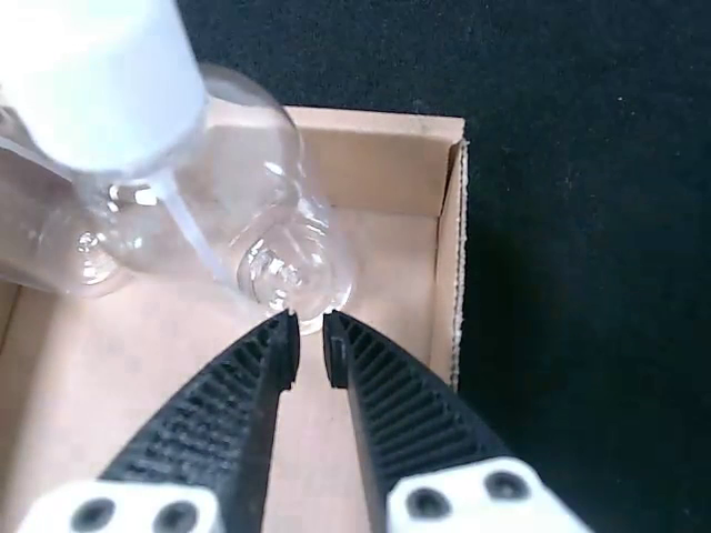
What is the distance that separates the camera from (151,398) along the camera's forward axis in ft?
0.563

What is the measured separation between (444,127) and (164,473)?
0.321 ft

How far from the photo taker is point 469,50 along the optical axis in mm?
189

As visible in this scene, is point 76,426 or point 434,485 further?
point 76,426

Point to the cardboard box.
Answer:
(447,279)

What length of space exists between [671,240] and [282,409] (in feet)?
0.444

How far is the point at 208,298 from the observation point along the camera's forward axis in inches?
7.02

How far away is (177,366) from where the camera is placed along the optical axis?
0.569 feet

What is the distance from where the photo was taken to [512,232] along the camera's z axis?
6.65 inches

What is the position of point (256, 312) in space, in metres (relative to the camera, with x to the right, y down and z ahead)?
(-0.032, 0.018, 0.173)

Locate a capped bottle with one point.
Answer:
[279,238]

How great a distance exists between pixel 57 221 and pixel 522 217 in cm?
16.6

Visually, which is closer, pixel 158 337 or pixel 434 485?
pixel 434 485

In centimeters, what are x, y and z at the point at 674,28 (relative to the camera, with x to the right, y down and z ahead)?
(11.6, -8.3, 18.0)

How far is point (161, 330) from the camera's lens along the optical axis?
178 millimetres

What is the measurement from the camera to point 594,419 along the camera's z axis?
0.151m

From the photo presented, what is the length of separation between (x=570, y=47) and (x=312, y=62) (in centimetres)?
9.6

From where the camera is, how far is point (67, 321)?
18.2cm
